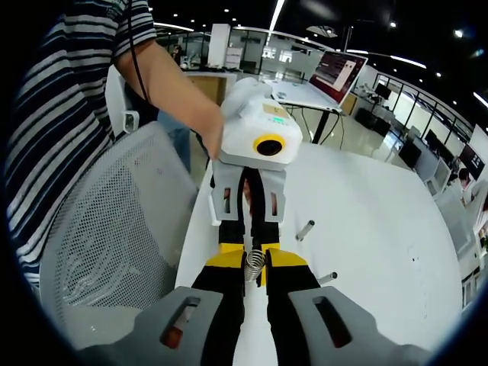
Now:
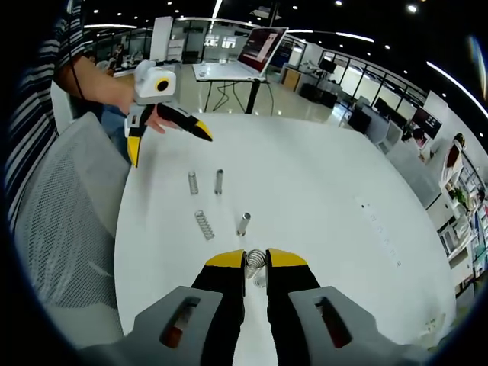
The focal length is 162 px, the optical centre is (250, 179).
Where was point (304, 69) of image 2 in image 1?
[360, 92]
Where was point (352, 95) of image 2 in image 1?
[404, 124]
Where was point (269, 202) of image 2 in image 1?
[342, 253]
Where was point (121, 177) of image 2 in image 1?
[188, 200]
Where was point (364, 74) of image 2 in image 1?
[416, 102]
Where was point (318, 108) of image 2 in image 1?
[371, 135]
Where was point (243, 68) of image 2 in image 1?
[317, 93]
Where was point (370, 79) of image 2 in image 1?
[421, 108]
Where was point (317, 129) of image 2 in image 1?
[381, 168]
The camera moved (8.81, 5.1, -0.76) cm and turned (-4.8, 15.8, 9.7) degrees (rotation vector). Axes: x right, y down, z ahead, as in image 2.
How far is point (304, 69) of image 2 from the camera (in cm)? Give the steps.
Same point in image 1: (360, 92)
Lens distortion: too large to triangulate
Estimated depth ≈ 422.2 cm
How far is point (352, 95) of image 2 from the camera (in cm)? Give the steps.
Same point in image 1: (404, 124)
Lens distortion: too large to triangulate
Estimated depth ≈ 398.2 cm
